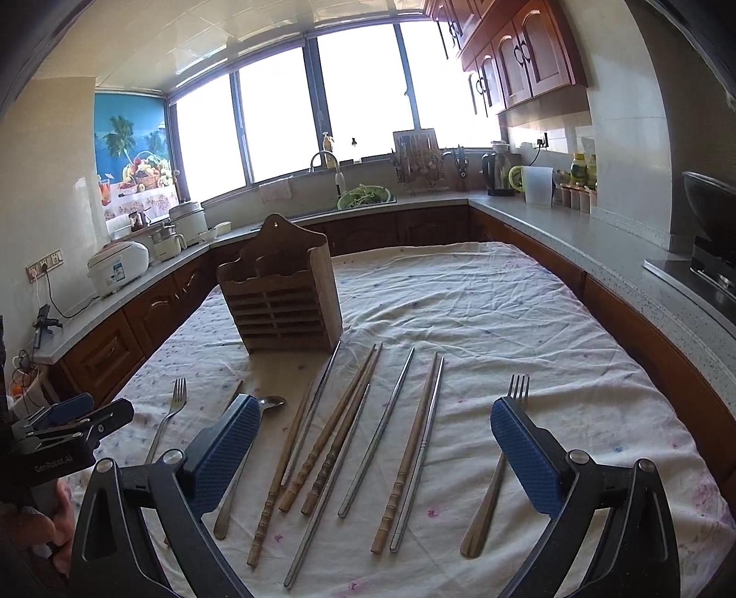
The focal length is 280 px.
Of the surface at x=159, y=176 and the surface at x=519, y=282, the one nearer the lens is the surface at x=519, y=282.
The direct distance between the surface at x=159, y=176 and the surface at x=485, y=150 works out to 2.5 metres.
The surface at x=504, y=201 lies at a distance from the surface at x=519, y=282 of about 0.8 metres.
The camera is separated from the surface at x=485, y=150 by 1.6 metres.
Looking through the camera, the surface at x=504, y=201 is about 1.0 metres away.
